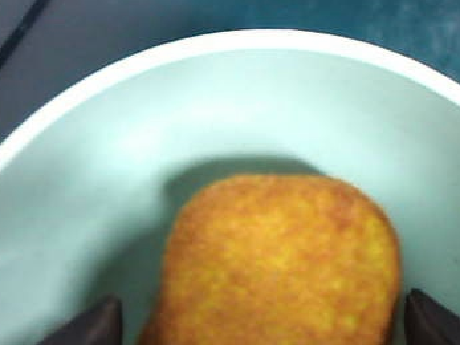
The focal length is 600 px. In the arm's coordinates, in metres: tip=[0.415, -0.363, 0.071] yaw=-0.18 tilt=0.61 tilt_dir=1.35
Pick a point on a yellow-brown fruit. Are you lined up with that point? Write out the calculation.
Yellow-brown fruit: at (263, 339)
Going straight down, the gripper lands at: (270, 310)
Error right in the picture ≈ -0.002 m
Error up in the picture ≈ -0.005 m
Picture right, in the arm's axes = (cos(yaw), sin(yaw)) = (cos(-0.18), sin(-0.18)) = (0.984, -0.179)
Picture up, in the arm's axes = (-sin(yaw), cos(yaw)) = (0.179, 0.984)
Move = error right × picture right + error up × picture up = -0.002 × (0.984, -0.179) + (-0.005) × (0.179, 0.984) = (-0.003, -0.005) m
New position = tip + move = (0.415, -0.363) + (-0.003, -0.005) = (0.412, -0.368) m
Length of the move = √((-0.003)² + (-0.005)²) = 0.006 m
Lined up (within 0.02 m)? 0.006 < 0.02, so yes
